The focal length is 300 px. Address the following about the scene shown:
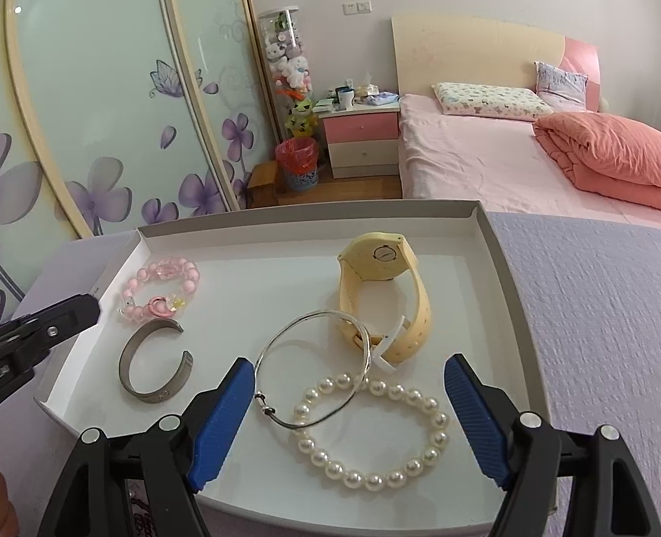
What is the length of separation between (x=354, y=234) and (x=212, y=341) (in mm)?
133

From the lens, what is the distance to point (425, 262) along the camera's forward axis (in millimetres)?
209

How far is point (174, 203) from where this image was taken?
3.690 ft

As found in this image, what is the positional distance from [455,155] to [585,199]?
0.51 m

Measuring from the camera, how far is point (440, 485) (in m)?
0.10

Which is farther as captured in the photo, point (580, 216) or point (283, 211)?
point (580, 216)

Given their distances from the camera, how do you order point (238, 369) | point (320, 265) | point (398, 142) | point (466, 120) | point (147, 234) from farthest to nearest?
point (398, 142) → point (466, 120) → point (147, 234) → point (320, 265) → point (238, 369)

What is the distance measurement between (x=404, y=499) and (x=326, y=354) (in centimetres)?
9.2

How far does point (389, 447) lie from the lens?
124mm

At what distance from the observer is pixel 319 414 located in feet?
0.47

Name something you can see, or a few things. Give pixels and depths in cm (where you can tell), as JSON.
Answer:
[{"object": "white pearl bracelet", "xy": [376, 480]}, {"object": "yellow watch", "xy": [385, 296], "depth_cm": 19.5}, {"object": "thin silver bangle", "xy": [263, 406]}, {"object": "grey cuff", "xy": [130, 384], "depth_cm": 17.0}, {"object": "shallow white tray", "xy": [301, 211], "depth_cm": 24.0}, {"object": "pink bead bracelet", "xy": [161, 286]}]

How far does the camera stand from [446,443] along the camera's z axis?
11.6 cm

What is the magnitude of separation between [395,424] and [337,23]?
211.6 cm

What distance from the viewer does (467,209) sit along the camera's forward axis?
0.690 ft

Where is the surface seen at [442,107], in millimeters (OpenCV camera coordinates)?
(576, -861, 1363)

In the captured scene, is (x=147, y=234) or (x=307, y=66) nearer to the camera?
(x=147, y=234)

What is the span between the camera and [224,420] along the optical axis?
0.08 meters

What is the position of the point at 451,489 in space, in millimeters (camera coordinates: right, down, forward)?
(53, 100, 102)
